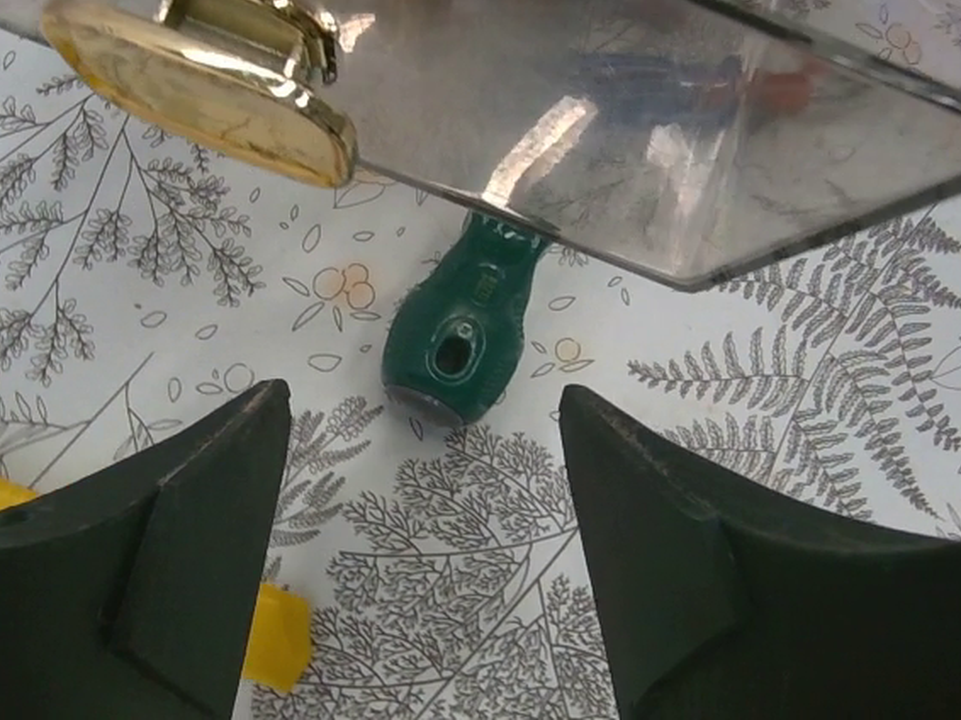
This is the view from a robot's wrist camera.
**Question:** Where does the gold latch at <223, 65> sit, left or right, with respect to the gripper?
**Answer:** Left

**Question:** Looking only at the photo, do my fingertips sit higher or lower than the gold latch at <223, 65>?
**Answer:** Lower

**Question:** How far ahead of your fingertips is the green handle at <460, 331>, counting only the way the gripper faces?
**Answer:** 0.7 inches

